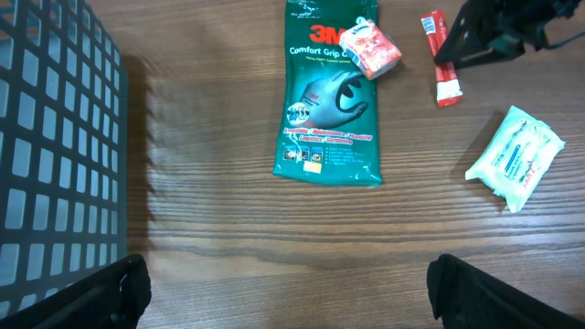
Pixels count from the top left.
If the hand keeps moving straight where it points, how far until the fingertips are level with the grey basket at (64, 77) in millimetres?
201 mm

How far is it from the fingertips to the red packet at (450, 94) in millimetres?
400 mm

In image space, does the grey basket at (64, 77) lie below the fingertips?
No

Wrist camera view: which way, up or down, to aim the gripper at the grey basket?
Up

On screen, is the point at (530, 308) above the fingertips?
No

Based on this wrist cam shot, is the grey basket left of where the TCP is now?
Yes

